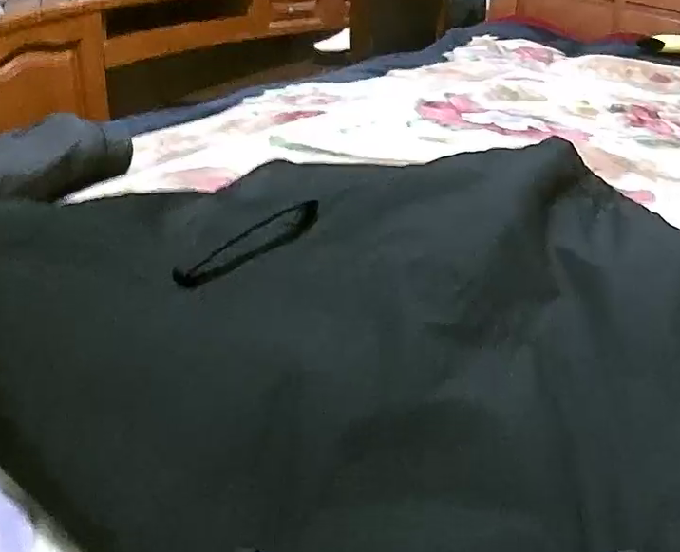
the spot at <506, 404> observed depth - 0.155m.
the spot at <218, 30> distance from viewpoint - 1.493m.
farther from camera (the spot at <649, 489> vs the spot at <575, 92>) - The spot at <575, 92>.
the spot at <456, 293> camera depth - 0.199m.
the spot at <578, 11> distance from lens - 1.602m.
